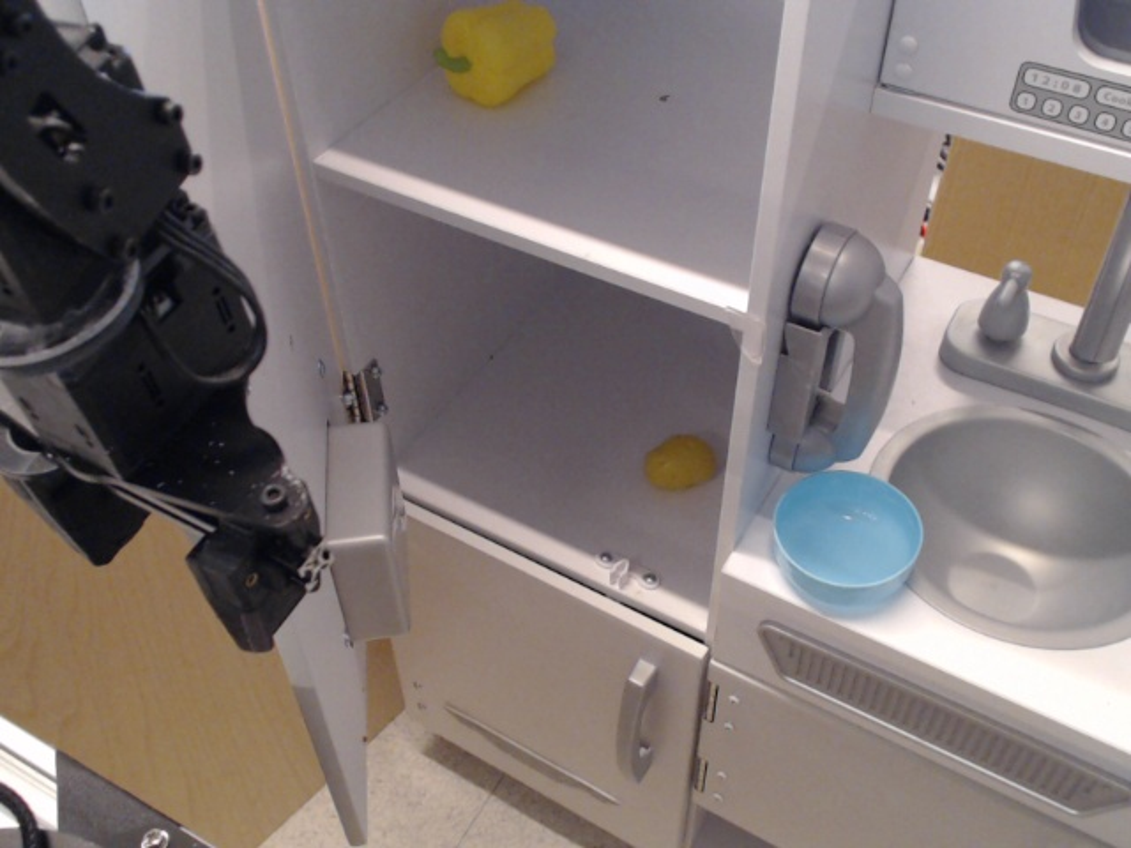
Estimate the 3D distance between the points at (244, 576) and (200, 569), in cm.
1.0
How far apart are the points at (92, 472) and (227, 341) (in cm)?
4.0
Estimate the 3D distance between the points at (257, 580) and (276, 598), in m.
0.032
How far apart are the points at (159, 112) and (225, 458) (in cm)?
7.5
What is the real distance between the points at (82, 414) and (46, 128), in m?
0.058
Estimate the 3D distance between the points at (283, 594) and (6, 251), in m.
0.124
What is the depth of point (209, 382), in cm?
24.1
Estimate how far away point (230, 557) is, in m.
0.236
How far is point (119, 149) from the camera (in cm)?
18.6
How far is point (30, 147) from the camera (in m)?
0.166
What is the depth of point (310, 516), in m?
0.254
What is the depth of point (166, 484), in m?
0.230
